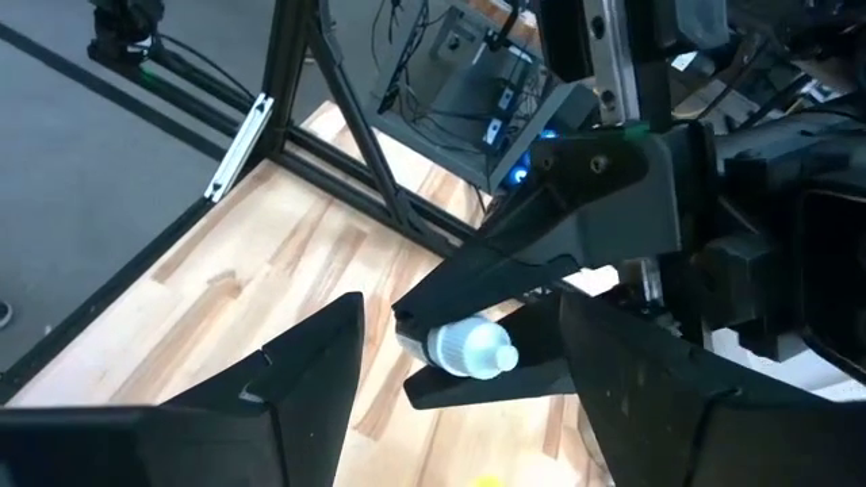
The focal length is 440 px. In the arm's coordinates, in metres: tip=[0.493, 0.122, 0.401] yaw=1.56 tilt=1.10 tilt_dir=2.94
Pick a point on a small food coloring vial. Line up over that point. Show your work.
Small food coloring vial: pixel (467, 349)
Going straight down, the gripper lands at: (463, 325)
Gap right in the image ≈ 0.001 m
Gap up in the image ≈ -0.006 m
Image right, in the arm's axes = (cos(yaw), sin(yaw)) = (cos(1.56), sin(1.56)) = (0.011, 1.000)
Image up, in the arm's axes = (-sin(yaw), cos(yaw)) = (-1.000, 0.011)
Move = gap right × image right + gap up × image up = 0.001 × (0.011, 1.000) + (-0.006) × (-1.000, 0.011) = (0.006, 0.001) m
Target = tip + move = (0.493, 0.122) + (0.006, 0.001) = (0.499, 0.123) m
Length of the move = √(0.006² + 0.001²) = 0.006 m
Lined up already (within 0.02 m)? 0.006 < 0.02, so yes
